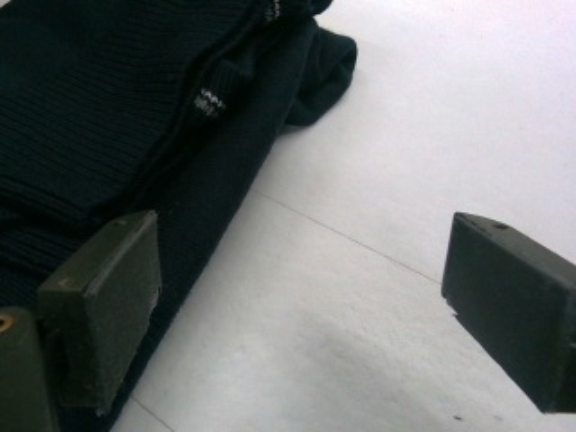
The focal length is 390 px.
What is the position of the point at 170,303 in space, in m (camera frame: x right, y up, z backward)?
(-0.033, -0.024, -0.106)

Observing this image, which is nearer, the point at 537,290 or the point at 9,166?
the point at 537,290

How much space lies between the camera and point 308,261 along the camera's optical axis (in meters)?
0.157

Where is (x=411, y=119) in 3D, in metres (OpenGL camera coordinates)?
(0.065, 0.051, -0.211)

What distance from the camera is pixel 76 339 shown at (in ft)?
0.202

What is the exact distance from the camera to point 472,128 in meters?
0.210

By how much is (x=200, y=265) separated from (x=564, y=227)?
15.7 cm

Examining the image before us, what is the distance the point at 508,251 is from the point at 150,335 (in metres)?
0.085

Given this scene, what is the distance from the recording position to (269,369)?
0.132m

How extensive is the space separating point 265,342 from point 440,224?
9.1 centimetres

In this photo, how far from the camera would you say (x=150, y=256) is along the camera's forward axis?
0.283 feet

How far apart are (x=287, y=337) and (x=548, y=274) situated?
0.295 ft

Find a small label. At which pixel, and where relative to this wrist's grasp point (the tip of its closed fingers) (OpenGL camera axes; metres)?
(207, 101), offset (-0.032, 0.049, -0.031)

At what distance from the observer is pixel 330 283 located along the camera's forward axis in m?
0.153

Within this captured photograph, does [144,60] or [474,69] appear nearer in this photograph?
[144,60]

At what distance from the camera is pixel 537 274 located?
0.069 meters

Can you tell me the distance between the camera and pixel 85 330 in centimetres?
6.1

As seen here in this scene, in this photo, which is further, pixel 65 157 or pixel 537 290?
pixel 65 157
